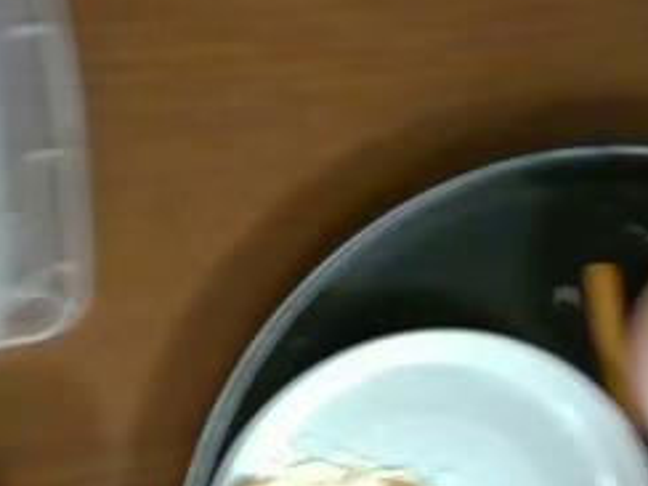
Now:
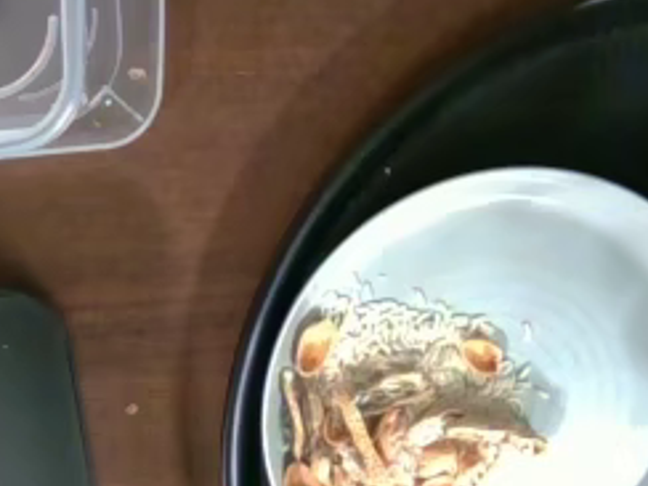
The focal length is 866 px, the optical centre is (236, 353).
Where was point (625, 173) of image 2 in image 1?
[517, 325]
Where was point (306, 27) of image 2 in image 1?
[214, 216]
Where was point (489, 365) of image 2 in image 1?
out of view
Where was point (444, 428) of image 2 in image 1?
out of view
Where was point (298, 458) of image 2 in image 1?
out of view
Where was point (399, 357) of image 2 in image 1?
out of view
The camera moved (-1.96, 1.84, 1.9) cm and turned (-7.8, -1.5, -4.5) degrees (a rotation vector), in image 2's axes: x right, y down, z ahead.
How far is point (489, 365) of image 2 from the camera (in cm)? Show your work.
Match in image 1: out of view, so can't triangulate
Estimated depth ≈ 33.7 cm
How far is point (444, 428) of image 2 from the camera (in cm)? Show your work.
Match in image 1: out of view, so can't triangulate
Estimated depth ≈ 33.2 cm
